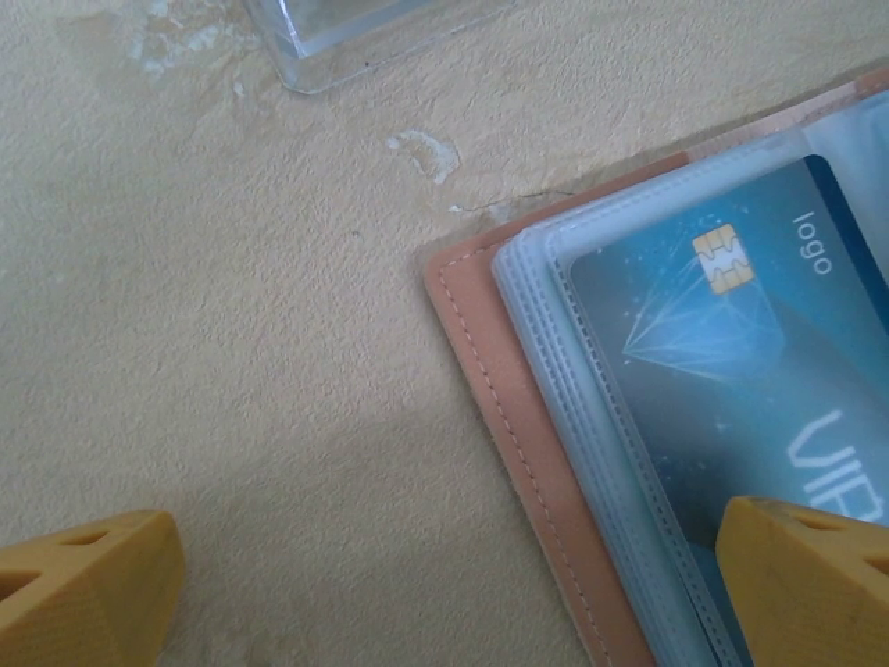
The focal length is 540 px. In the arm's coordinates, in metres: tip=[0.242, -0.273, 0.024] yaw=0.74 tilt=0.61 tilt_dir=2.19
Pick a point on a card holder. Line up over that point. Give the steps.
Card holder: at (671, 580)
Spot straight below the gripper: (439, 517)
Offset right in the picture ≈ 0.041 m
Offset up in the picture ≈ -0.010 m
Picture right, in the arm's axes = (cos(yaw), sin(yaw)) = (cos(0.74), sin(0.74)) = (0.738, 0.674)
Picture up, in the arm's axes = (-sin(yaw), cos(yaw)) = (-0.674, 0.738)
Move = offset right * picture right + offset up * picture up = 0.041 * (0.738, 0.674) + (-0.010) * (-0.674, 0.738) = (0.037, 0.020) m
Target = tip + move = (0.242, -0.273) + (0.037, 0.020) = (0.279, -0.253) m
Length of the move = sqrt(0.037^2 + 0.020^2) = 0.042 m
Already lined up (within 0.02 m)? 0.042 >= 0.02, so no
